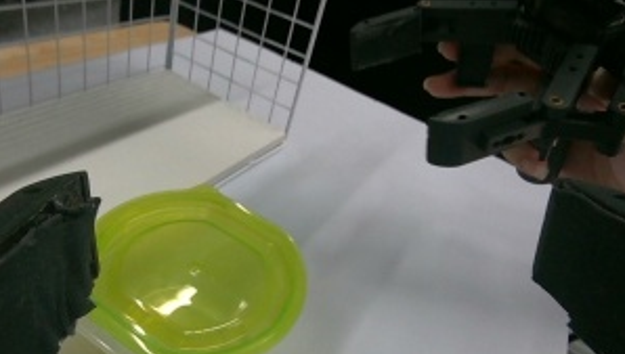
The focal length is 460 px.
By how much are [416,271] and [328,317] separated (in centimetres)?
9.1

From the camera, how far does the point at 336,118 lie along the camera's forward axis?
1.688 ft

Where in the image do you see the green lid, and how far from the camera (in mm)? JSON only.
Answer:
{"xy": [196, 273], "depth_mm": 211}

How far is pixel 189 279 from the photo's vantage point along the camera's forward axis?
0.678 ft

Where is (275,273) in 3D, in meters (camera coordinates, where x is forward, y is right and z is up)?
(0.224, -0.019, -0.047)

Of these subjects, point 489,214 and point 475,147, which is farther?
point 489,214

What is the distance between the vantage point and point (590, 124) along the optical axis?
18.2 centimetres

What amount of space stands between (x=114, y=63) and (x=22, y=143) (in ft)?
0.628

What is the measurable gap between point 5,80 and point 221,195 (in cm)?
27.1

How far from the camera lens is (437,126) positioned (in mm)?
178

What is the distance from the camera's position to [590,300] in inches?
3.21

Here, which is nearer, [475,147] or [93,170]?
[475,147]

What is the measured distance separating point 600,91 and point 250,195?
9.33 inches

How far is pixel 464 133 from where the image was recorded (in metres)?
0.178

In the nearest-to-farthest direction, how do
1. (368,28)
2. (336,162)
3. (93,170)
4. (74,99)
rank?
(368,28)
(93,170)
(74,99)
(336,162)

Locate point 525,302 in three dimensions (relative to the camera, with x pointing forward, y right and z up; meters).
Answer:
(0.351, 0.157, -0.093)

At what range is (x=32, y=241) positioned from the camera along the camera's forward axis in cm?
6.5

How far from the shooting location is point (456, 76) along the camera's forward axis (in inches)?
10.88
